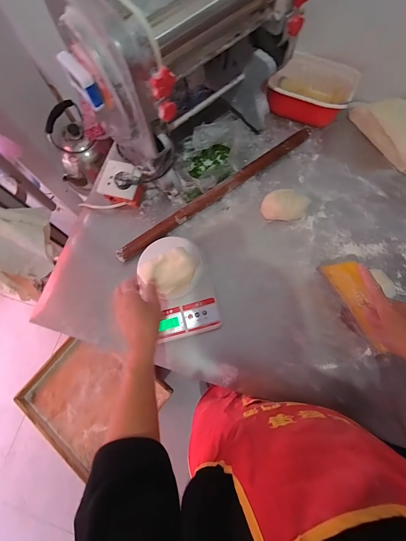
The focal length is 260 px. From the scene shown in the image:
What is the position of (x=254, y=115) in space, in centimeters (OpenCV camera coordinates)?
(12.4, -37.6, 64.0)

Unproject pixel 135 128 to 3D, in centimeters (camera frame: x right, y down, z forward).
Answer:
(-11.1, -23.5, 43.6)

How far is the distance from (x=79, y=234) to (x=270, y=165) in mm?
504

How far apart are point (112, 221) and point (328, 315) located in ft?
1.76

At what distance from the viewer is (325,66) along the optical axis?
0.64 metres

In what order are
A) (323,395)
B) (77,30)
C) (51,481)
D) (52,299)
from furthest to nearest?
(51,481)
(52,299)
(323,395)
(77,30)

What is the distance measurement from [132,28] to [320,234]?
50.3 centimetres

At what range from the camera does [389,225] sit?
0.60m

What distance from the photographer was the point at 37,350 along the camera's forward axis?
1.46m

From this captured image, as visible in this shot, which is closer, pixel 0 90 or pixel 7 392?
pixel 0 90

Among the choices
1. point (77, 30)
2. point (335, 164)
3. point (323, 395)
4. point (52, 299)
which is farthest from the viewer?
point (335, 164)

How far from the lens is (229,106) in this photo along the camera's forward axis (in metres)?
0.70

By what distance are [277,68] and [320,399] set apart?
66.3cm

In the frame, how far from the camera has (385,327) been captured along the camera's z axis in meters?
0.41

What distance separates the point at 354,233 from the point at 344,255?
5.8 cm

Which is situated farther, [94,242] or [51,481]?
[51,481]

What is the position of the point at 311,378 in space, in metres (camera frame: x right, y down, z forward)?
(0.213, 0.211, 0.516)

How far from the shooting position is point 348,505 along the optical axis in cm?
20.3

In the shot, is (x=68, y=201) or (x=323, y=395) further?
(x=68, y=201)

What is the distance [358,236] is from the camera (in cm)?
60.1

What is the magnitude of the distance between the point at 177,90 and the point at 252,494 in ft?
2.19

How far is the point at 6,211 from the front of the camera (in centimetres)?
62.1

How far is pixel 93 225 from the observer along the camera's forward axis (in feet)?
2.11
